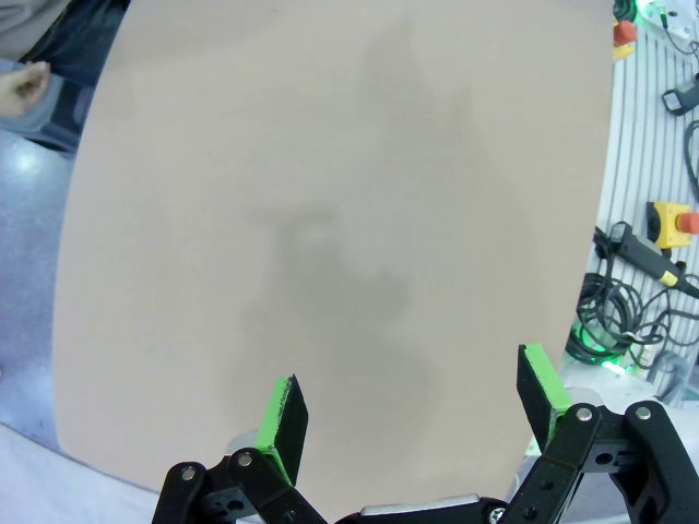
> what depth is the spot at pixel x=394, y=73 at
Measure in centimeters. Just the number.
37.6
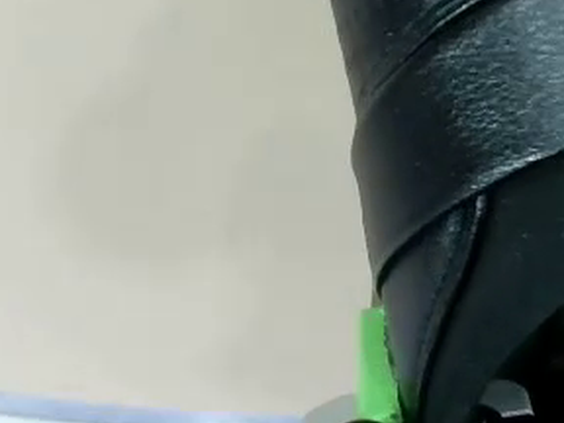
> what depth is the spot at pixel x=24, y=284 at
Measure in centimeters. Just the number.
40.0
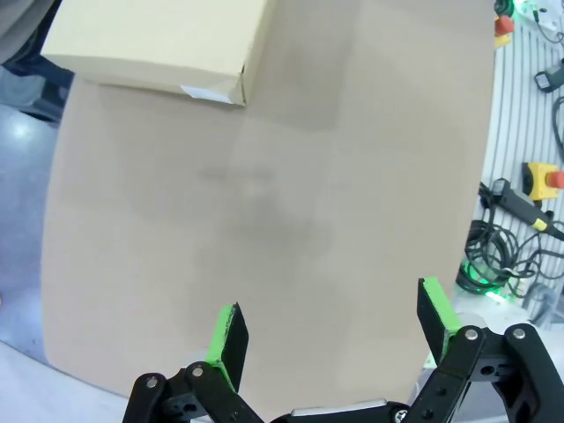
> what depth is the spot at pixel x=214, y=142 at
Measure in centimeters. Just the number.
37.5
